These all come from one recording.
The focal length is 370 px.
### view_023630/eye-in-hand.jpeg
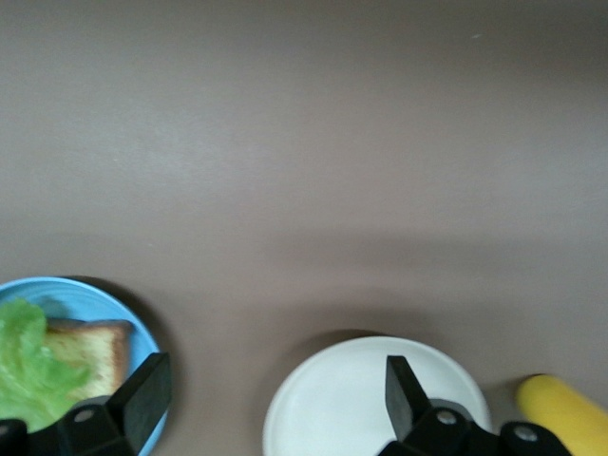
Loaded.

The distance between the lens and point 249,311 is 33.6 centimetres.
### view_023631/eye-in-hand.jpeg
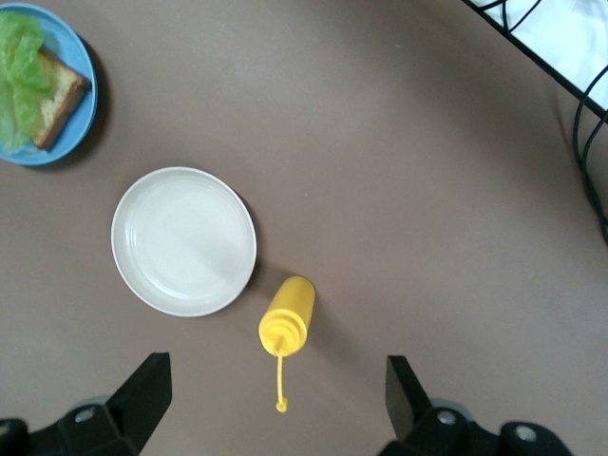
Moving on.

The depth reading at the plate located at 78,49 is 47.0 centimetres.
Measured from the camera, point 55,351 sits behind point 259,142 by 7.7 centimetres.
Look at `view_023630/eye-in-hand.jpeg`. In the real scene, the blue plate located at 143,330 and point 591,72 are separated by 44.6 centimetres, point to point.
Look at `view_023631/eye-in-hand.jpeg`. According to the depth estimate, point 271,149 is 47.6 centimetres from the camera.
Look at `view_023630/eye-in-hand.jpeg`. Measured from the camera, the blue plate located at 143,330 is 31.1 centimetres away.
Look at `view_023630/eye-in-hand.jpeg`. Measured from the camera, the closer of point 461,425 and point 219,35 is point 461,425.
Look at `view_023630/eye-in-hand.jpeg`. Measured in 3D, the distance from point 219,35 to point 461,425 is 32.9 centimetres.
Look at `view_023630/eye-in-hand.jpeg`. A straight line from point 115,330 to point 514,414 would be 37.6 centimetres long.
